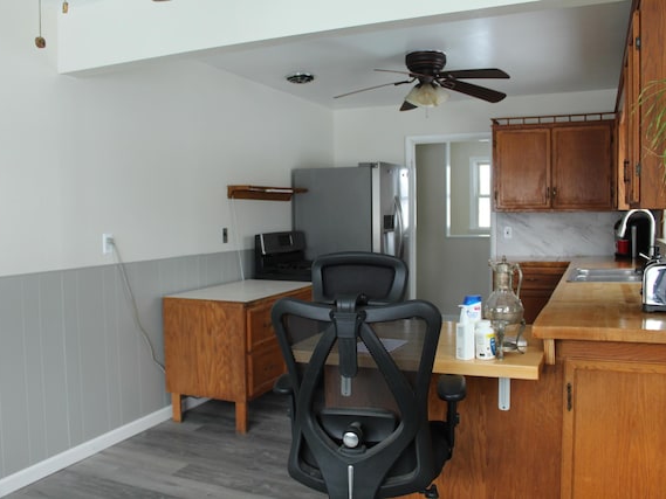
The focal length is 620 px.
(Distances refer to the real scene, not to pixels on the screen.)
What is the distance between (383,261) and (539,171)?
369cm

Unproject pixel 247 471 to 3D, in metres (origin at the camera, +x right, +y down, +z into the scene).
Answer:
(-0.43, 1.12, 3.13)

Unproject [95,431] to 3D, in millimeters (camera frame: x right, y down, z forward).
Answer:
(-1303, 1001, 3419)

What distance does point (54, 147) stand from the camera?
3.17 meters

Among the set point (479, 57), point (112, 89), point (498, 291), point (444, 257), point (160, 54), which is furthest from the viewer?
point (444, 257)

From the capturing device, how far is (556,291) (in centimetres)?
326

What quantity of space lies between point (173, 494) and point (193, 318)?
1131 millimetres

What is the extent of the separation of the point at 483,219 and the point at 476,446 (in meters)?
5.29

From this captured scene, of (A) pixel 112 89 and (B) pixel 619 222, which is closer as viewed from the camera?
(A) pixel 112 89

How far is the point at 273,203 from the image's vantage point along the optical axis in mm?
5157

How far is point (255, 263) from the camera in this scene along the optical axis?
15.8 ft

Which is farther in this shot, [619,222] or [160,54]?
[619,222]

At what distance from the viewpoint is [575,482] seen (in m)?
2.17

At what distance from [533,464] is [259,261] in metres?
2.93

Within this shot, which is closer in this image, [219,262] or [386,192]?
[219,262]

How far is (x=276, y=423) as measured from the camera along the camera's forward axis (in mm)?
3814

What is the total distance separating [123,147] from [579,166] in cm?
365

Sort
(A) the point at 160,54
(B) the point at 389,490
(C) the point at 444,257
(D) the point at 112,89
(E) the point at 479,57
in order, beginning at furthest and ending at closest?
(C) the point at 444,257 → (E) the point at 479,57 → (D) the point at 112,89 → (A) the point at 160,54 → (B) the point at 389,490

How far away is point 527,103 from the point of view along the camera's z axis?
221 inches

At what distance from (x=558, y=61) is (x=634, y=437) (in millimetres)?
3024

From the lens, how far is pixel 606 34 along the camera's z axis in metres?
3.70

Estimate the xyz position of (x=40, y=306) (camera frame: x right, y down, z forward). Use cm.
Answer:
(-144, 28, 308)

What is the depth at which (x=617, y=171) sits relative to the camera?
167 inches
